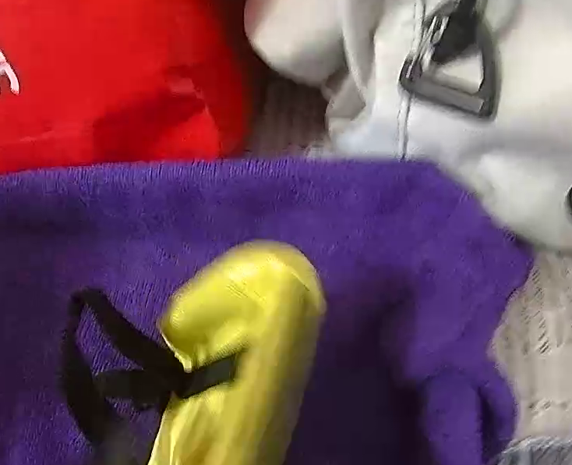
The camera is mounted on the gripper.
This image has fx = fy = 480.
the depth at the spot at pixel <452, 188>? 15.7 centimetres.
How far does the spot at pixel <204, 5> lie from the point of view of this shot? 16.9 centimetres.
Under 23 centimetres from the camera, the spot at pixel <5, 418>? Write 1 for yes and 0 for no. 1
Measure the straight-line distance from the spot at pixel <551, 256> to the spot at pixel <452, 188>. 6.7 centimetres.
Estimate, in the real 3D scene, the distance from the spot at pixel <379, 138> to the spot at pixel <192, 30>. 7.7 centimetres.
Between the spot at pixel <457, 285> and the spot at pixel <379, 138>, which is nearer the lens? The spot at pixel <457, 285>.
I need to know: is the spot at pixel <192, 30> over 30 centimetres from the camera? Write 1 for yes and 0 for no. 0
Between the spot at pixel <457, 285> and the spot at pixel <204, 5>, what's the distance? 13.3 centimetres.
